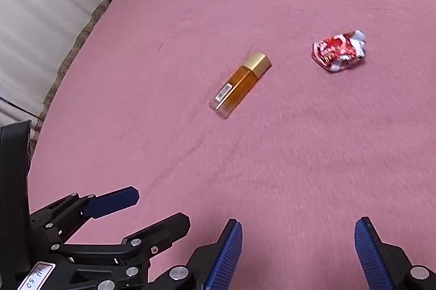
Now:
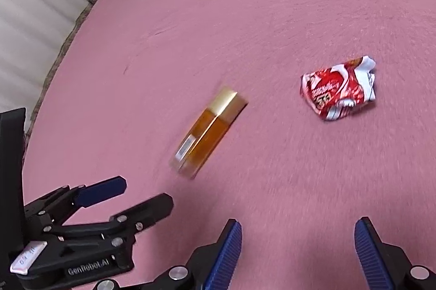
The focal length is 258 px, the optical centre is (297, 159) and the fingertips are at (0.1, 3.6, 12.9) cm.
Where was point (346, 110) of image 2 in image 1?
[344, 64]
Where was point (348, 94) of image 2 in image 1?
[345, 51]
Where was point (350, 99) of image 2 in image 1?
[347, 55]
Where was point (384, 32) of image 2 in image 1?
[372, 18]
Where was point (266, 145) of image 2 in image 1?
[285, 88]
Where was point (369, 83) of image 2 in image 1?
[360, 47]
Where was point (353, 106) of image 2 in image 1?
[349, 60]
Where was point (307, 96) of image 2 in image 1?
[317, 56]
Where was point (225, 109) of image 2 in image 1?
[256, 66]
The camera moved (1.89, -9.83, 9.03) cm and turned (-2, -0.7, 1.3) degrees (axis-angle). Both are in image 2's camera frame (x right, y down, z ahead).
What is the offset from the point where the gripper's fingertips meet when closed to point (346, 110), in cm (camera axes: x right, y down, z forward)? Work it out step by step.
Same point in image 1: (344, 64)
Lens distortion: too large to triangulate
Depth by eye ≈ 24.7 cm
Right of the camera ≈ 4.8 cm
Down from the camera ≈ -4.8 cm
From the fingertips = (right, down, depth) − fingertips = (4.8, -4.8, 24.7) − (0.1, 3.6, 12.9) = (4.7, -8.4, 11.8) cm
Would the fingertips close on that exact spot? no
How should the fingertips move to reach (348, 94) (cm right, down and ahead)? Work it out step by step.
Same point in image 1: (345, 51)
Lens distortion: too large to triangulate
Depth by eye ≈ 22.9 cm
Right of the camera ≈ 4.7 cm
Down from the camera ≈ -6.0 cm
From the fingertips = (right, down, depth) − fingertips = (4.7, -6.0, 22.9) − (0.1, 3.6, 12.9) = (4.6, -9.6, 10.0) cm
Would the fingertips close on that exact spot? no
